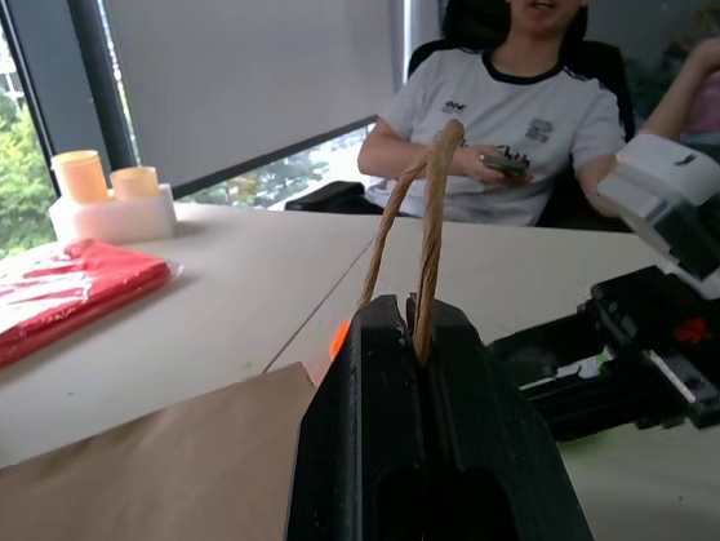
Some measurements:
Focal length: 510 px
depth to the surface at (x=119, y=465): 30 centimeters
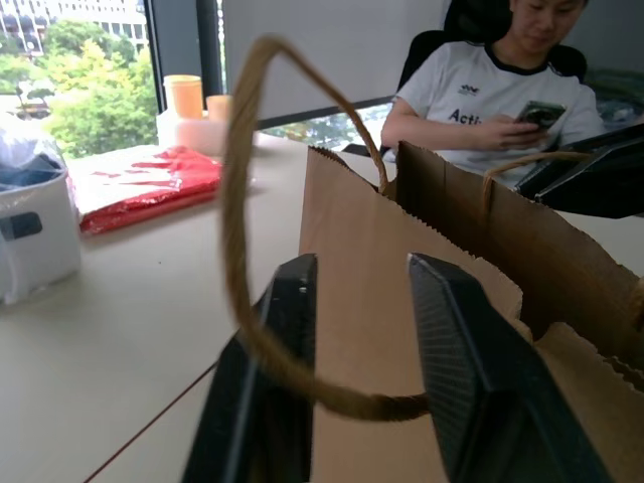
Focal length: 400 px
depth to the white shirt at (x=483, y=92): 97 centimeters
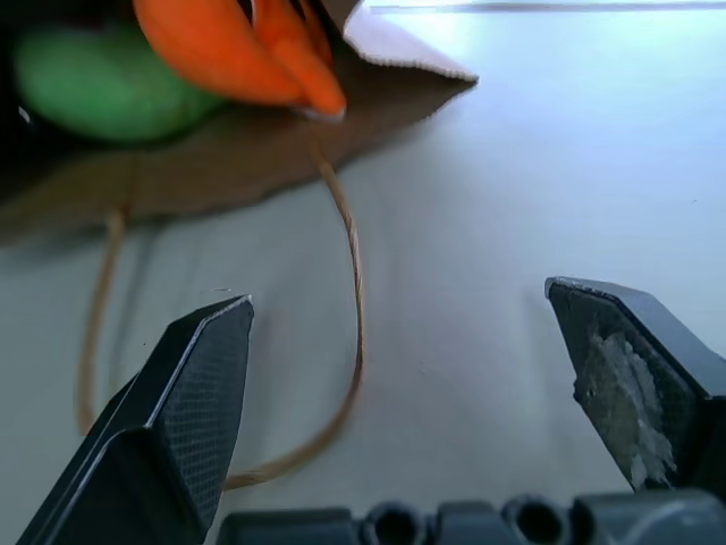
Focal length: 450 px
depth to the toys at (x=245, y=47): 14 centimeters
